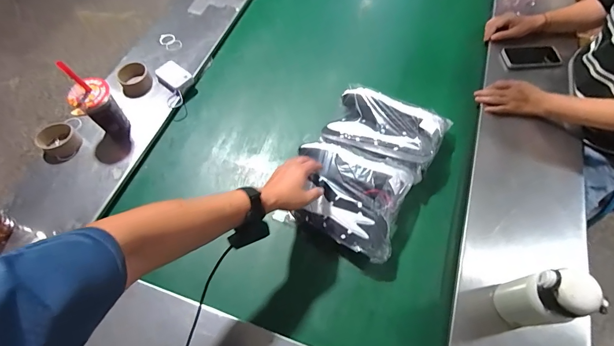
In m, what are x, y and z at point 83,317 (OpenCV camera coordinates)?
(-0.209, 0.136, 0.308)

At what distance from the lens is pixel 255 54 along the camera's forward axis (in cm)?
111.2

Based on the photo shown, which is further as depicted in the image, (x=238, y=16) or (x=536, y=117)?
(x=238, y=16)

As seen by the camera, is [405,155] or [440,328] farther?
[405,155]

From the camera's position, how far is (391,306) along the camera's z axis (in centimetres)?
67.1

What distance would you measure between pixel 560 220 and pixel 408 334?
17.18 inches

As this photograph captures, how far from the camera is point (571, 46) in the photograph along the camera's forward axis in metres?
1.011

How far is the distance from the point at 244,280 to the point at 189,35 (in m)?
0.782

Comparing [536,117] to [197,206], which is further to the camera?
[536,117]

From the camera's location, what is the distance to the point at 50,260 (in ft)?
0.980

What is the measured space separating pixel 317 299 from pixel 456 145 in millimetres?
525

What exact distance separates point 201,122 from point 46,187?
0.403 m

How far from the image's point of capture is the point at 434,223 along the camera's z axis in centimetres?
73.4

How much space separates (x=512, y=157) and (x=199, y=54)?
936 mm

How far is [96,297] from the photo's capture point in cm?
31.9

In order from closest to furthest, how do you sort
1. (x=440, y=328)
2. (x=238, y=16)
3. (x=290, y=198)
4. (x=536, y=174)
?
(x=290, y=198), (x=440, y=328), (x=536, y=174), (x=238, y=16)

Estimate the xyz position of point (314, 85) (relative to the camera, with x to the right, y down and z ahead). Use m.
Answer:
(0.029, -0.328, 1.232)

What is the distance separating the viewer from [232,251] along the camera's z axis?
0.759 m

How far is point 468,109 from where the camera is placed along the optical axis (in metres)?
0.899

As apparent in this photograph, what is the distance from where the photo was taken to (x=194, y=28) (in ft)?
3.468

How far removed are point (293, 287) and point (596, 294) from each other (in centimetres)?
51.0

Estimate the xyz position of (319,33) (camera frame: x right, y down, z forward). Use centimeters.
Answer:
(5.0, -54.9, 129.7)

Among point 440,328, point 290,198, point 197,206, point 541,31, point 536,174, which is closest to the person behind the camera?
point 197,206
